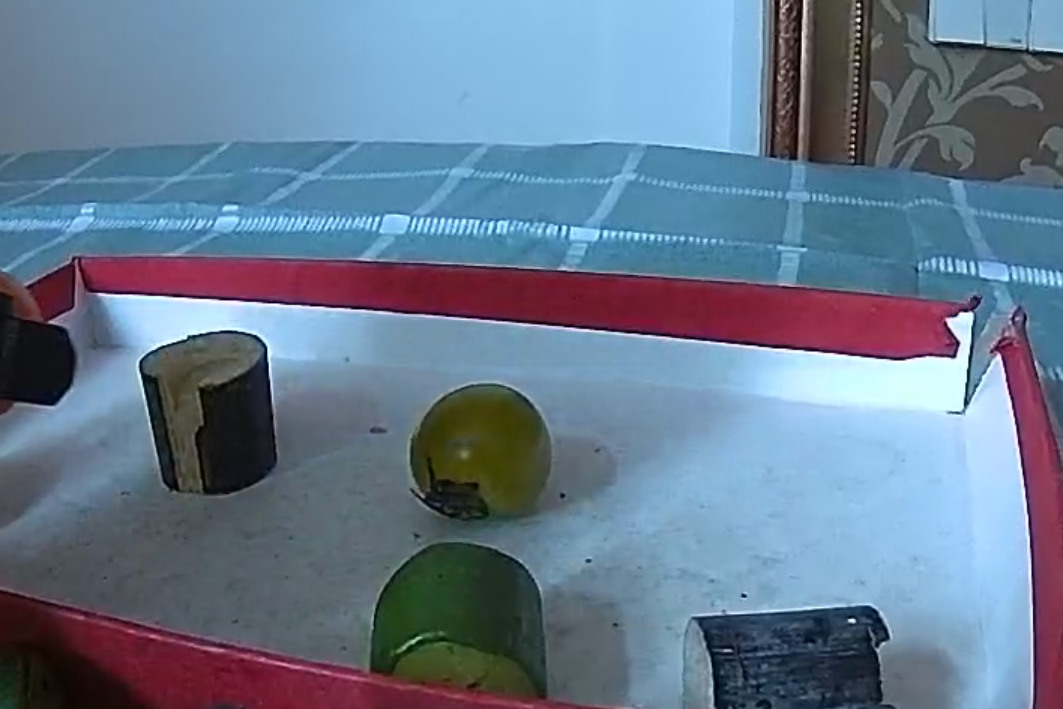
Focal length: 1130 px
Q1. If a vertical line swept across the image from right to left, which would it hit last: the green oval fruit located at (3, 699) or the green round fruit located at (478, 454)?
A1. The green oval fruit

Q2. If the wrist camera were rolled a full turn about its viewing axis before the shot, which side of the green round fruit located at (478, 454) would the green oval fruit located at (3, 699) appear on, left or right?
A2. Left

Q3. Suppose both were swapped for identical balls at the same spots. Which ball would appear larger, the green round fruit located at (478, 454) or the green oval fruit located at (3, 699)?
A3. The green oval fruit

